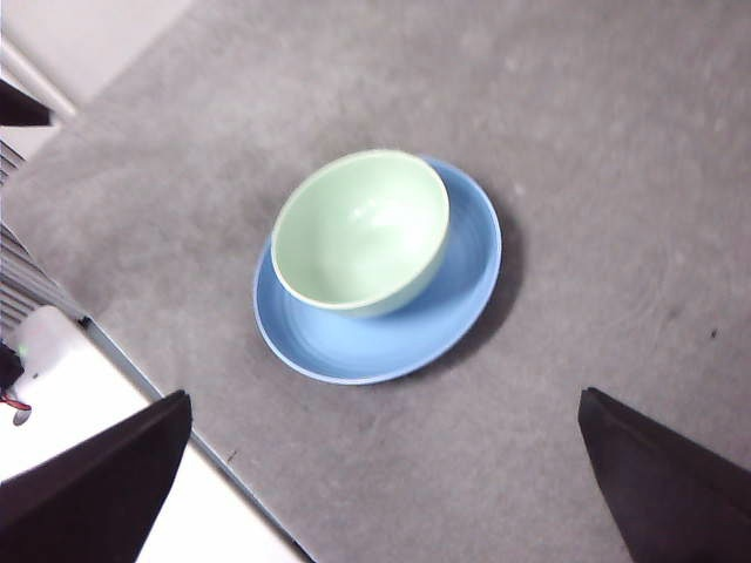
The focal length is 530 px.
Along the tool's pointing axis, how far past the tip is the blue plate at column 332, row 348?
245 millimetres.
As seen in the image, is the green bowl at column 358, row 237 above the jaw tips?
Yes.
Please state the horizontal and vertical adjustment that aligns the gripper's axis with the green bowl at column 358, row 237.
Left 22 millimetres, down 51 millimetres.
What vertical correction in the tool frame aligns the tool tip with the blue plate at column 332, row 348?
Down 119 millimetres.
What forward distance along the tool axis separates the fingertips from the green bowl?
310 millimetres.
